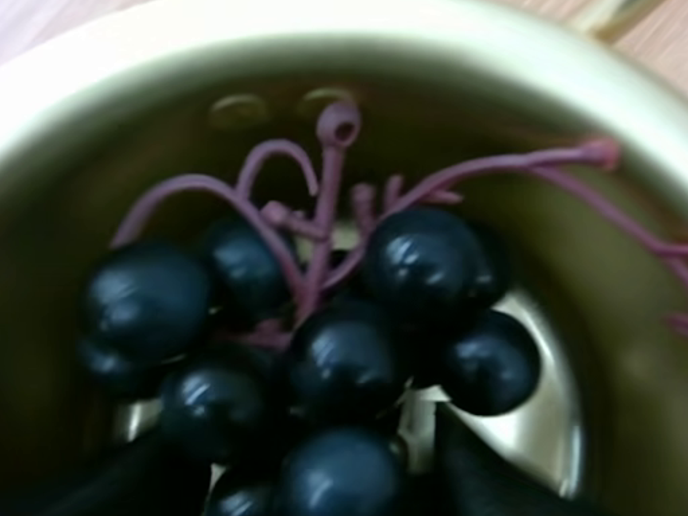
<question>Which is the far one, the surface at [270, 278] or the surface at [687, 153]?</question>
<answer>the surface at [270, 278]</answer>
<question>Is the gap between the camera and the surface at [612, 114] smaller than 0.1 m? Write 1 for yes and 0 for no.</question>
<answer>1</answer>
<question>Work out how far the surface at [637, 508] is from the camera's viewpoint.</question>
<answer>0.115 m</answer>
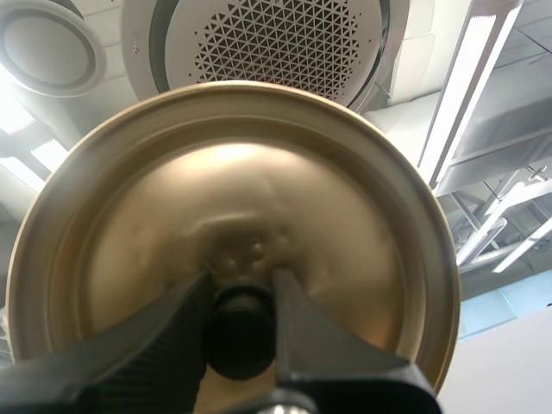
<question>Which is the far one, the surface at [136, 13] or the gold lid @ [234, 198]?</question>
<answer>the surface at [136, 13]</answer>
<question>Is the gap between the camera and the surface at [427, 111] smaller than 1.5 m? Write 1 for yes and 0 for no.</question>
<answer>0</answer>
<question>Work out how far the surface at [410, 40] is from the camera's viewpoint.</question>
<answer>1.489 m</answer>
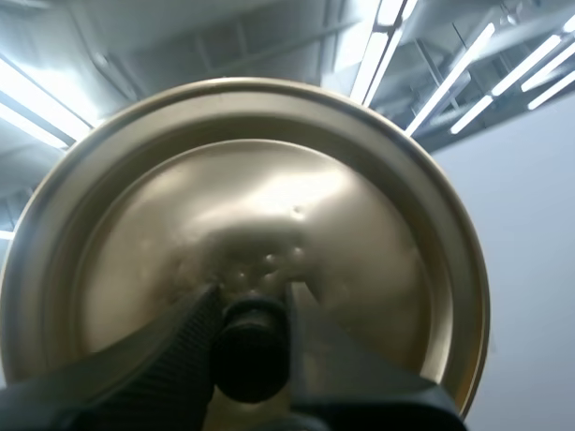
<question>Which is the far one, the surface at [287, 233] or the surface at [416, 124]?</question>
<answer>the surface at [416, 124]</answer>
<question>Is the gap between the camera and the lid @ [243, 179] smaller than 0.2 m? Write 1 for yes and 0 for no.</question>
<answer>1</answer>
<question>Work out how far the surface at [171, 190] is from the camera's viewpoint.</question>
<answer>0.141 m</answer>
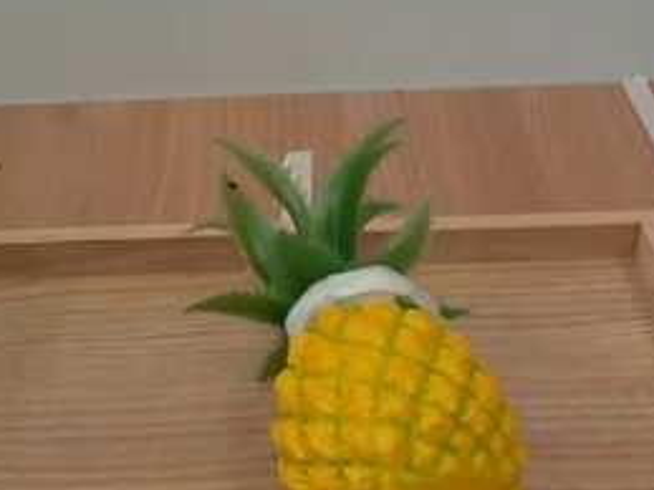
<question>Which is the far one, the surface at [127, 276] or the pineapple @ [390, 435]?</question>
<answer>the surface at [127, 276]</answer>
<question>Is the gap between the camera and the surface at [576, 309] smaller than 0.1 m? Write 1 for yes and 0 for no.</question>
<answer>0</answer>
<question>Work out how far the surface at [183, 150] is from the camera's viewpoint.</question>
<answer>0.446 m</answer>
